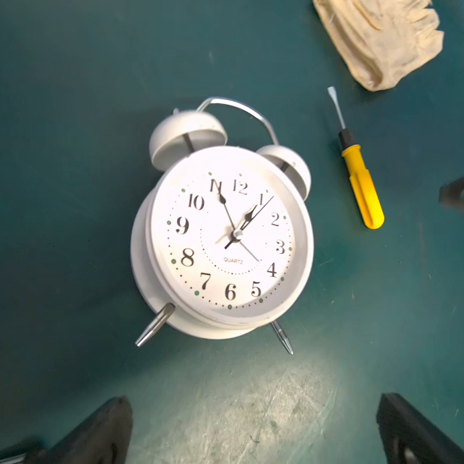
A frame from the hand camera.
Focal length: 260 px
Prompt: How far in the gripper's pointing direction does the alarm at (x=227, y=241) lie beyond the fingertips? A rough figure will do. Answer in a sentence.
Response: Along where the gripper points, the separation between its tips and the alarm at (x=227, y=241) is 73 millimeters.

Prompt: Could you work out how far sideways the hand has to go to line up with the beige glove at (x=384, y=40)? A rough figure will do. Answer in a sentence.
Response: The left-right offset of the beige glove at (x=384, y=40) with respect to the end effector is 158 millimeters right.

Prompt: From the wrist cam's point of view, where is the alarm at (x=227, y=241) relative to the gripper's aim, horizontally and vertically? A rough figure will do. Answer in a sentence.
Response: Aiming the tool tip at the alarm at (x=227, y=241) without moving forward requires 17 millimeters left and 24 millimeters up.

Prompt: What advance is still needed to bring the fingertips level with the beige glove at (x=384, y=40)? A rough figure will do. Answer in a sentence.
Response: Along the gripper's pointing direction, the beige glove at (x=384, y=40) lies ahead of the fingertips by 333 millimeters.

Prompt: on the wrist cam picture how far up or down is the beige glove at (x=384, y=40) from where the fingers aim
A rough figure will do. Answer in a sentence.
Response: The gripper's vertical error to the beige glove at (x=384, y=40), expressed in its own frame, is 159 millimeters up.

